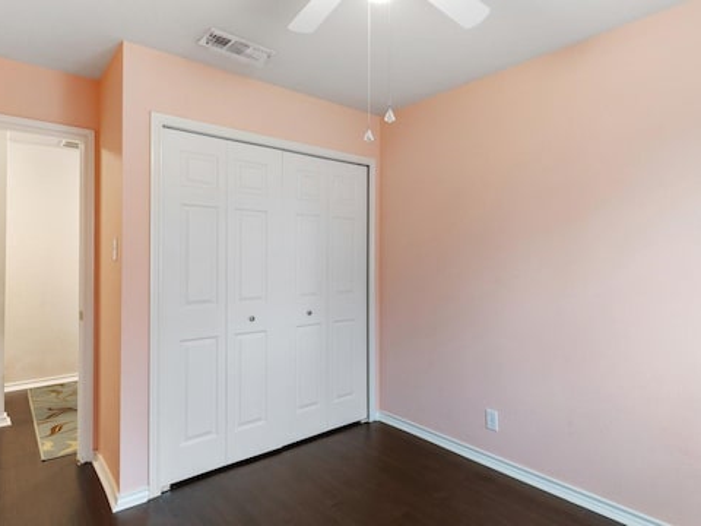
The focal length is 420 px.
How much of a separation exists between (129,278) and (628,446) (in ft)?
8.92

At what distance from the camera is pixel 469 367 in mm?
2736

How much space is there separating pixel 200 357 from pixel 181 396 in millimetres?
238

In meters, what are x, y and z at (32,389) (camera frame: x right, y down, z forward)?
(-3.14, 1.26, 4.52)

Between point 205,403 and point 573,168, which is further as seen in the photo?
point 205,403

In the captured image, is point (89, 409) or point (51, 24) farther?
point (89, 409)

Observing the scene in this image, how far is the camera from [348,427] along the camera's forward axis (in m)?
3.30

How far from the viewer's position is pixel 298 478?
2.56m

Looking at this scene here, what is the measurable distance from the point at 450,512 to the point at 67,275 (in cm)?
454

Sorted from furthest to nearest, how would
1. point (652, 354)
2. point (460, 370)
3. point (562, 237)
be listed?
point (460, 370) > point (562, 237) > point (652, 354)

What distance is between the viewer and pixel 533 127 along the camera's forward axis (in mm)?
2369

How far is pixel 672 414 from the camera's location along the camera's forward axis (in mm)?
1813

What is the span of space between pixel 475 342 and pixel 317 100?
6.75ft

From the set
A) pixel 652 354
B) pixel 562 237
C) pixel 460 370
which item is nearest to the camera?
pixel 652 354

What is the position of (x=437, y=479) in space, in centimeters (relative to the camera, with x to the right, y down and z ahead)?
(53, 130, 248)

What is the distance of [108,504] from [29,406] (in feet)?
7.35

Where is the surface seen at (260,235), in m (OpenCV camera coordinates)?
(-0.58, -0.18, 2.85)

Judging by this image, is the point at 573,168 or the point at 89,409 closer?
the point at 573,168

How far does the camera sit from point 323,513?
2203mm

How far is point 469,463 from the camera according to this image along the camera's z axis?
266 cm

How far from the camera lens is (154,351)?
95.7 inches

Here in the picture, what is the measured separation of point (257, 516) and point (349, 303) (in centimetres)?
157

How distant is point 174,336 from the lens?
2.52m
